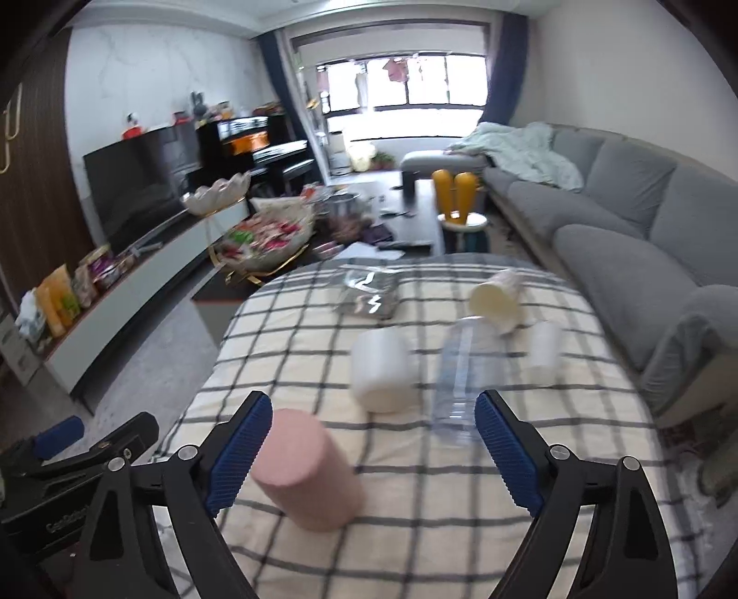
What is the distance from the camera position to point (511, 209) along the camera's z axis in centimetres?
153.6

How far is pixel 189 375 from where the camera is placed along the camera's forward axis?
1017 mm

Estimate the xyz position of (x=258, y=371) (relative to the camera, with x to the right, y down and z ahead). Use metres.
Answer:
(-0.150, 0.070, 0.346)

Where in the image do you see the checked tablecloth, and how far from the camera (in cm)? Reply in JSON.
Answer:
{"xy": [461, 507], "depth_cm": 19.7}

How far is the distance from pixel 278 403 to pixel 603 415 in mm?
378

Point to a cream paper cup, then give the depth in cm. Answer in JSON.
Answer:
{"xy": [496, 302], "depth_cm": 33.4}

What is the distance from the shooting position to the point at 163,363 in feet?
3.551

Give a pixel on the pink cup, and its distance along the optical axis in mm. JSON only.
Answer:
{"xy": [307, 470], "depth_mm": 143}

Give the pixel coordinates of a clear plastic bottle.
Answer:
(466, 376)

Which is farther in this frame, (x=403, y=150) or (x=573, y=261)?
(x=403, y=150)

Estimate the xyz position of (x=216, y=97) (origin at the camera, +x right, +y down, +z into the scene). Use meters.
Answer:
(-1.535, -2.154, 1.833)

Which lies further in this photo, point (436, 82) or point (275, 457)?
point (436, 82)

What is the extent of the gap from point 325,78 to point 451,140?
86.76 inches

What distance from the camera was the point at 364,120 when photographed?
151.37 inches

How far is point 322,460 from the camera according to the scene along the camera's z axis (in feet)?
0.488

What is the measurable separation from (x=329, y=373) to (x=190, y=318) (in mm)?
1416

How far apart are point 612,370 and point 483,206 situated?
215.2 centimetres

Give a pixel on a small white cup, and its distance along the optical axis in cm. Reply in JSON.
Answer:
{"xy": [544, 350], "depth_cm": 27.6}

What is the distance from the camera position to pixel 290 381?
1.082 feet

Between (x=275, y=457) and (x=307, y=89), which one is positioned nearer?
(x=275, y=457)

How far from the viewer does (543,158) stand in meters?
1.561

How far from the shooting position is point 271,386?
32.5 centimetres

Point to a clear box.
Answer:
(369,297)
